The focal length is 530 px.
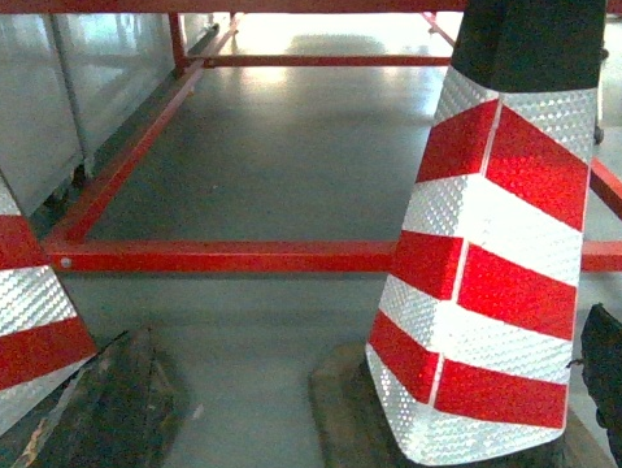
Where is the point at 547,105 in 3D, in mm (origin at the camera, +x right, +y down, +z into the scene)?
(201, -109, 442)

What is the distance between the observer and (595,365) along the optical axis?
0.100m

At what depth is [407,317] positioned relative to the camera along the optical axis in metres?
0.603

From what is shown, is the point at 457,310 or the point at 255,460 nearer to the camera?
the point at 457,310

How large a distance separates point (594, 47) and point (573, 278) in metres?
0.225

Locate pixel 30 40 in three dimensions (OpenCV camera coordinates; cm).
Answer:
(-58.5, -40.3, 109.4)

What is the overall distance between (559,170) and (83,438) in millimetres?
478

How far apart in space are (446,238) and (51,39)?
106.6 centimetres

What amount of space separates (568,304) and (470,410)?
0.154 metres

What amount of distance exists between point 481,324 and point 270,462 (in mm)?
364

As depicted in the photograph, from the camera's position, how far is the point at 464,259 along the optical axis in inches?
19.51

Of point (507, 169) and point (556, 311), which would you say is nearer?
point (507, 169)

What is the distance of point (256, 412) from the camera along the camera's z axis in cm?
78.3

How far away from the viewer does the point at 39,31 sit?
1127mm

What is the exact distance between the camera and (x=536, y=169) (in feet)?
1.526

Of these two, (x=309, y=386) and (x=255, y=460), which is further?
(x=309, y=386)

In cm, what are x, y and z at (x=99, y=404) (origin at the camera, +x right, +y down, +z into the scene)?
(-3.3, 2.6, 8.1)

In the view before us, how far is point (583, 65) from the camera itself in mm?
434

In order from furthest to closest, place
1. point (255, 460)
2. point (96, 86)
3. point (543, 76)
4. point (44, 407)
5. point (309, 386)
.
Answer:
point (96, 86) > point (309, 386) > point (255, 460) > point (543, 76) > point (44, 407)

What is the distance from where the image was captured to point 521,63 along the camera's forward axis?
42.5 centimetres

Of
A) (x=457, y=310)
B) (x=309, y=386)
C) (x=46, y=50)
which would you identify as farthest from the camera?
(x=46, y=50)

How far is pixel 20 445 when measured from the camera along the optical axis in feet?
0.231

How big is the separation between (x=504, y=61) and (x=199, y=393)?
644 mm
